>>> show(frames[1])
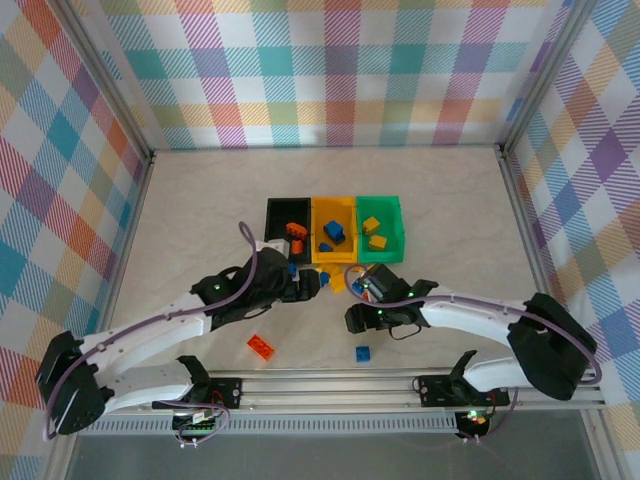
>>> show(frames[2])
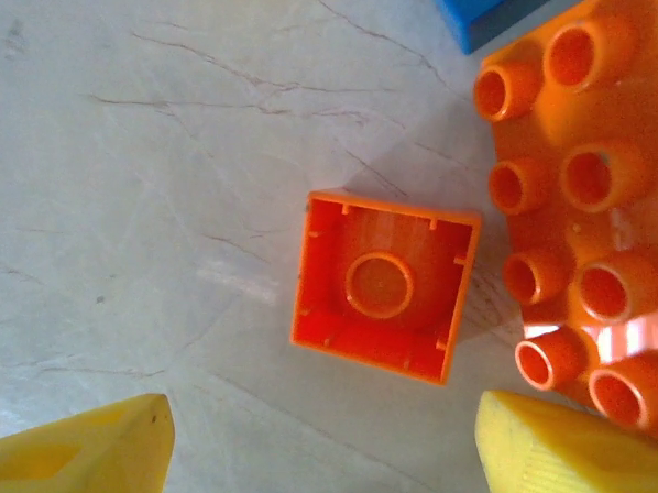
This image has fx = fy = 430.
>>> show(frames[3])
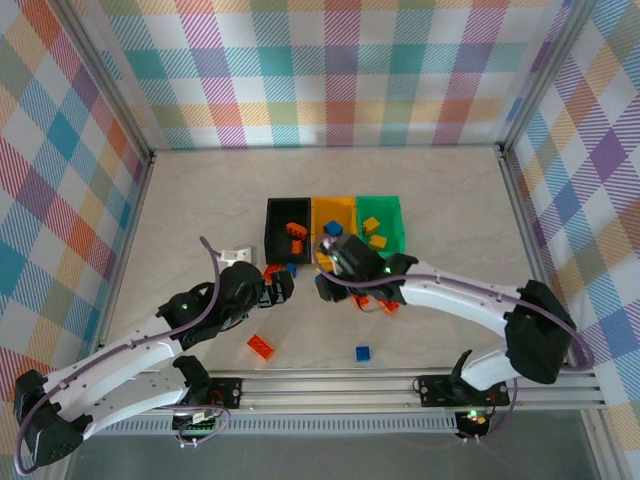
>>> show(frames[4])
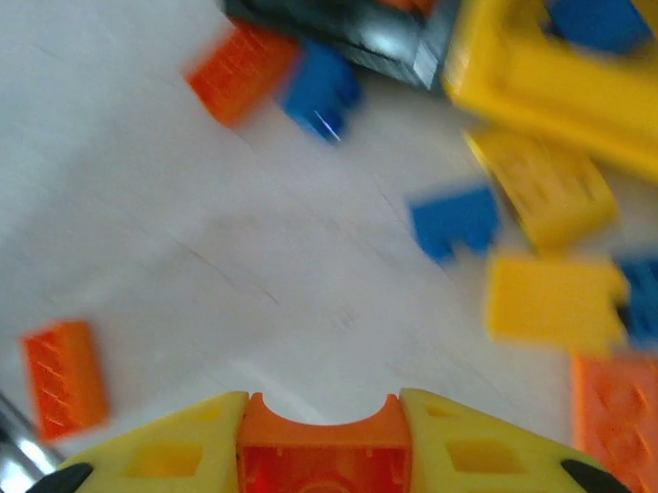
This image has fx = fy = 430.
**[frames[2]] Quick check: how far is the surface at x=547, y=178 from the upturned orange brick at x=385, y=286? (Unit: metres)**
0.033 m

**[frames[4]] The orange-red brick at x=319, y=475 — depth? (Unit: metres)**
0.075 m

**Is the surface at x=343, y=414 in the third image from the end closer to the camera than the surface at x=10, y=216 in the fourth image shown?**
yes

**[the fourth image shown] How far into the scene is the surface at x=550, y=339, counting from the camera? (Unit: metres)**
0.151 m

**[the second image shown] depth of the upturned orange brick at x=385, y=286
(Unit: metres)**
0.083 m

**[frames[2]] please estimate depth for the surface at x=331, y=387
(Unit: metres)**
0.108 m

